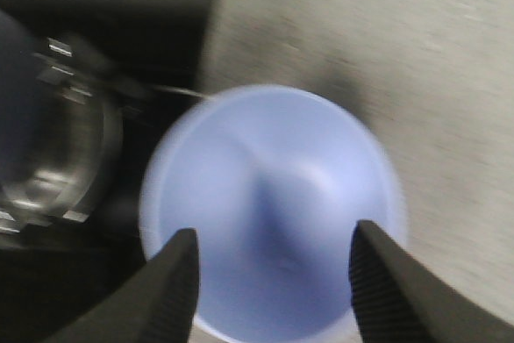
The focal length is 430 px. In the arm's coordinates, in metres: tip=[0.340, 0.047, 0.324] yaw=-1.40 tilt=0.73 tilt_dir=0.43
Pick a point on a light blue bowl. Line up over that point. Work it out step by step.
Light blue bowl: at (267, 167)
Spot straight below the gripper: (339, 275)
Offset right in the image ≈ -0.047 m
Offset up in the image ≈ 0.077 m
Image right, in the arm's axes = (cos(yaw), sin(yaw)) = (cos(-1.40), sin(-1.40)) = (0.170, -0.985)
Image up, in the arm's axes = (-sin(yaw), cos(yaw)) = (0.985, 0.170)
Move = offset right × image right + offset up × image up = -0.047 × (0.170, -0.985) + 0.077 × (0.985, 0.170) = (0.068, 0.059) m
Goal = tip + move = (0.340, 0.047) + (0.068, 0.059) = (0.408, 0.106) m
Distance to move = √(0.068² + 0.059²) = 0.090 m
Lined up already (within 0.02 m)? 0.090 ≥ 0.02, so no
